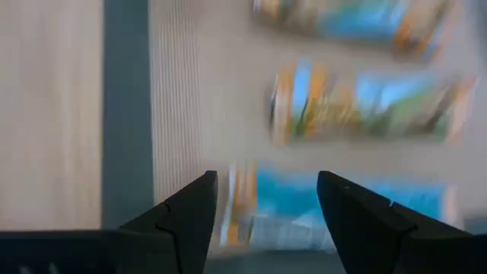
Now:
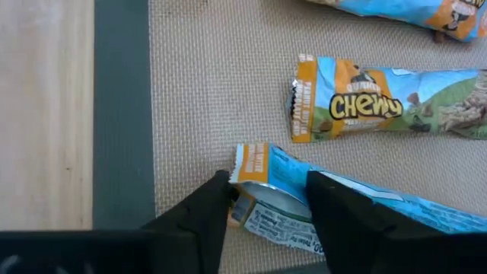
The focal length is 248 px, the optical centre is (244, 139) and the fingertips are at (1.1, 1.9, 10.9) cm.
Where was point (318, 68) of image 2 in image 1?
[294, 80]
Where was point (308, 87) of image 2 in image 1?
[286, 97]
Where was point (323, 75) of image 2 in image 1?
[298, 86]
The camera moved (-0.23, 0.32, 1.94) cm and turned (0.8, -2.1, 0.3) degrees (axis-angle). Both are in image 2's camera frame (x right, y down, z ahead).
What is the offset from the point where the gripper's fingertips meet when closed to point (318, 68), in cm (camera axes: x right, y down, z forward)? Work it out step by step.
Same point in image 1: (294, 80)
Lens distortion: small
Without the rotation = (294, 80) rotated by (-0.8, 2.1, -0.3) degrees = (303, 83)
Parallax in x = 303 - 318 = -15 px
Pixels from centre = 303 - 244 = 59 px
Depth = (focal length · move right - pixels from centre · move ahead) / parallax = (248 · (-0.23) - 59 · 1.94) / (-15) = (-57.04 - 114.46) / (-15) = -171.5 / (-15) = 11.4 cm
Right of the camera = (x - centre x) · depth / focal length = (318 - 244) · 11.4 / 248 = 3.4 cm
Down from the camera = (y - centre y) · depth / focal length = (68 - 139) · 11.4 / 248 = -3.3 cm
Offset = (right, down, depth) - fingertips = (3.4, -3.3, 11.4) - (1.1, 1.9, 10.9) = (2.3, -5.2, 0.5) cm
Between the fingers? no
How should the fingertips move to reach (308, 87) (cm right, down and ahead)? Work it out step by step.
Same point in image 1: (286, 97)
Lens distortion: small
Without the rotation = (286, 97) rotated by (-0.8, 2.1, -0.3) degrees = (295, 100)
Parallax in x = 295 - 308 = -13 px
Pixels from centre = 295 - 244 = 51 px
Depth = (focal length · move right - pixels from centre · move ahead) / parallax = (248 · (-0.23) - 51 · 1.94) / (-13) = (-57.04 - 98.94) / (-13) = -155.98 / (-13) = 12.0 cm
Right of the camera = (x - centre x) · depth / focal length = (308 - 244) · 12.0 / 248 = 3.1 cm
Down from the camera = (y - centre y) · depth / focal length = (87 - 139) · 12.0 / 248 = -2.5 cm
Offset = (right, down, depth) - fingertips = (3.1, -2.5, 12.0) - (1.1, 1.9, 10.9) = (2.0, -4.4, 1.1) cm
Between the fingers? no
